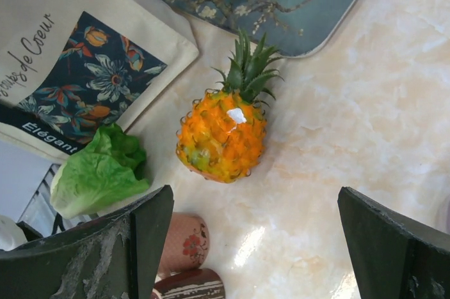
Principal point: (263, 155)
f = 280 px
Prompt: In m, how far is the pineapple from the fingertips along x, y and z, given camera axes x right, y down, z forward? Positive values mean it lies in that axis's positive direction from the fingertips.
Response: (-0.041, -0.041, 0.143)

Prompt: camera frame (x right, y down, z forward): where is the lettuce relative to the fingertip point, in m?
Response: (-0.242, 0.017, 0.255)

